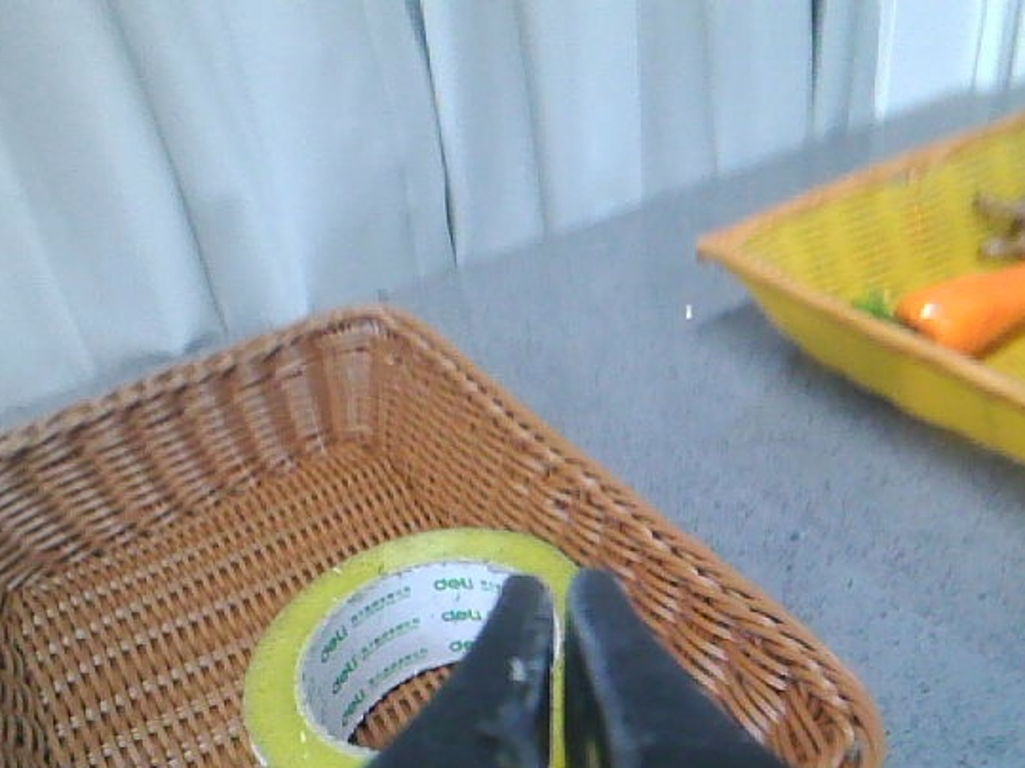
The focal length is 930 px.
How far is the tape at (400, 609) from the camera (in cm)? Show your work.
Real span ≈ 10.4 cm
Edges: (253, 740), (521, 534)
Apparent span = sqrt((521 - 253)^2 + (740 - 534)^2) = 338 px
Depth = focal length * real span / apparent span = 930 * 10.4 / 338 = 28.6 cm
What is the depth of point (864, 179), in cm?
53.4
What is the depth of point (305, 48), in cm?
52.2
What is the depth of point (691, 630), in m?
0.29
